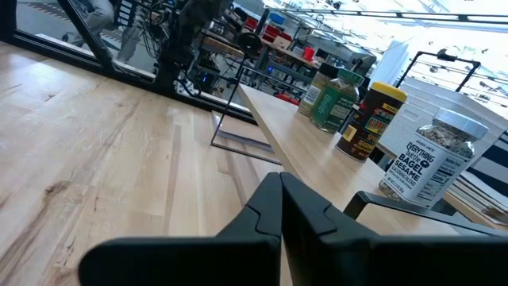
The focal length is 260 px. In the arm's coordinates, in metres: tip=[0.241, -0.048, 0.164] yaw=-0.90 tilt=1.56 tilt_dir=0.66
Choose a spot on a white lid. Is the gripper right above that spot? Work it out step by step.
White lid: pixel (447, 116)
Going straight down, the gripper lands: below the image
Gap right in the image ≈ 0.169 m
Gap up in the image ≈ 0.148 m
Image right, in the arm's axes = (cos(yaw), sin(yaw)) = (cos(-0.90), sin(-0.90)) = (0.622, -0.783)
Image up, in the arm's axes = (-sin(yaw), cos(yaw)) = (0.783, 0.622)
Move = gap right × image right + gap up × image up = 0.169 × (0.622, -0.783) + 0.148 × (0.783, 0.622) = (0.221, -0.040) m
New position = tip + move = (0.241, -0.048) + (0.221, -0.040) = (0.462, -0.088) m
Length of the move = √(0.221² + (-0.040)²) = 0.225 m
Lined up (within 0.02 m)? 0.225 ≥ 0.02, so no
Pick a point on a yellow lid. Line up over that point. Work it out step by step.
Yellow lid: pixel (392, 91)
Going straight down, the gripper lands: below the image
Gap right in the image ≈ 0.165 m
Gap up in the image ≈ 0.252 m
Image right, in the arm's axes = (cos(yaw), sin(yaw)) = (cos(-0.90), sin(-0.90)) = (0.622, -0.783)
Image up, in the arm's axes = (-sin(yaw), cos(yaw)) = (0.783, 0.622)
Move = gap right × image right + gap up × image up = 0.165 × (0.622, -0.783) + 0.252 × (0.783, 0.622) = (0.300, 0.028) m
New position = tip + move = (0.241, -0.048) + (0.300, 0.028) = (0.541, -0.020) m
Length of the move = √(0.300² + 0.028²) = 0.301 m
Lined up already (within 0.02 m)? 0.301 ≥ 0.02, so no
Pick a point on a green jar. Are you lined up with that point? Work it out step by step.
Green jar: pixel (339, 98)
Going straight down, the gripper lands: below the image
Gap right in the image ≈ 0.137 m
Gap up in the image ≈ 0.335 m
Image right, in the arm's axes = (cos(yaw), sin(yaw)) = (cos(-0.90), sin(-0.90)) = (0.622, -0.783)
Image up, in the arm's axes = (-sin(yaw), cos(yaw)) = (0.783, 0.622)
Move = gap right × image right + gap up × image up = 0.137 × (0.622, -0.783) + 0.335 × (0.783, 0.622) = (0.348, 0.101) m
New position = tip + move = (0.241, -0.048) + (0.348, 0.101) = (0.589, 0.053) m
Length of the move = √(0.348² + 0.101²) = 0.362 m
Lined up (within 0.02 m)? 0.362 ≥ 0.02, so no
